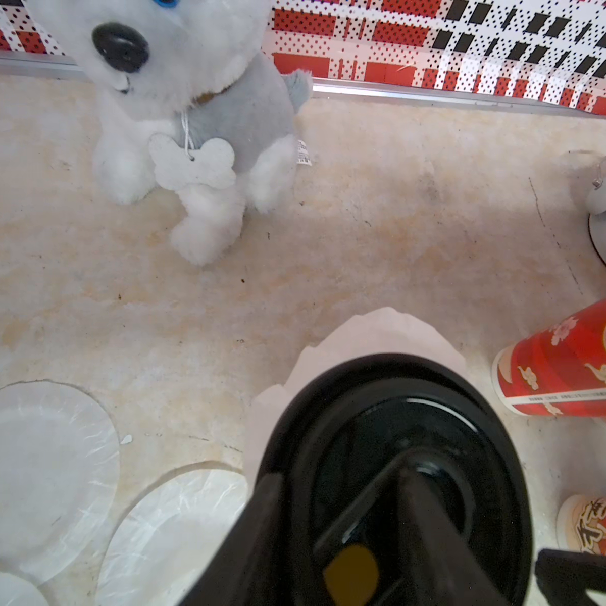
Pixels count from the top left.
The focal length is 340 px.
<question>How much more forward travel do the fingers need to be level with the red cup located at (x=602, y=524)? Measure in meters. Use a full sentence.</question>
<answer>Measured along the approach axis, the fingertips are short of the red cup located at (x=602, y=524) by 0.090 meters.</answer>
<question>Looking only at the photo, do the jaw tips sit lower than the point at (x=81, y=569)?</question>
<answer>No.</answer>
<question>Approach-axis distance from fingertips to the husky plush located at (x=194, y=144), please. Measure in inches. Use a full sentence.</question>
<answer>The axial distance from the jaws to the husky plush located at (x=194, y=144) is 6.8 inches.</answer>
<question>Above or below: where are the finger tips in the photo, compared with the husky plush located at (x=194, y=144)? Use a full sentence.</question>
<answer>The finger tips appear below the husky plush located at (x=194, y=144) in the photo.</answer>
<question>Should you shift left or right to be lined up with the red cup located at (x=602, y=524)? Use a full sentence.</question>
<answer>In this image, the red cup located at (x=602, y=524) sits on the gripper's right.</answer>
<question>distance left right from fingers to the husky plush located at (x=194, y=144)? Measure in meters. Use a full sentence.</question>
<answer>I need to move sideways to line up with the husky plush located at (x=194, y=144), and the move is 0.092 meters left.</answer>
